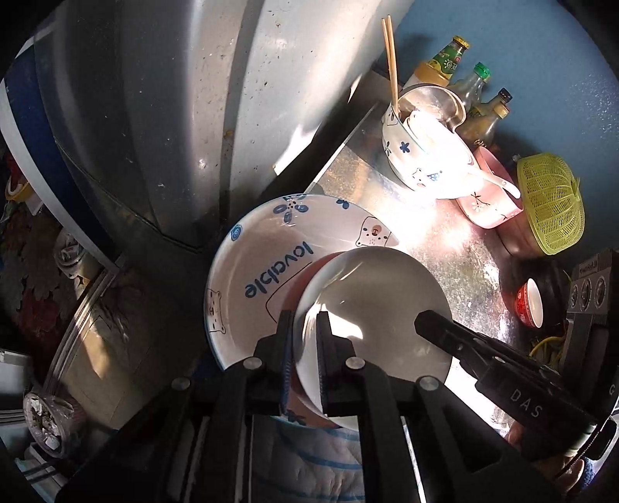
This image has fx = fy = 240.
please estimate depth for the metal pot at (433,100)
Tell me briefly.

Maybe 0.291 m.

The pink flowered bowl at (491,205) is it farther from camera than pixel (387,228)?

Yes.

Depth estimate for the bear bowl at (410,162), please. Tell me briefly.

That's 0.286 m.

